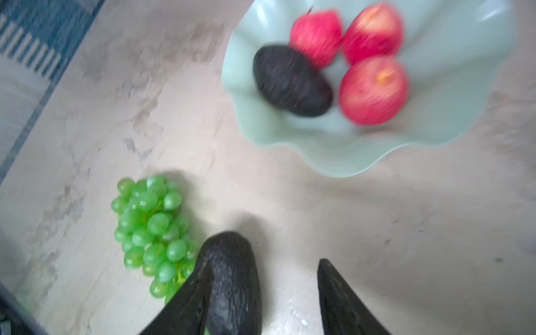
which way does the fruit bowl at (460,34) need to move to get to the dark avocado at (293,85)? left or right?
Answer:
left
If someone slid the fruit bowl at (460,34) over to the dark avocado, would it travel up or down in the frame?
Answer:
down
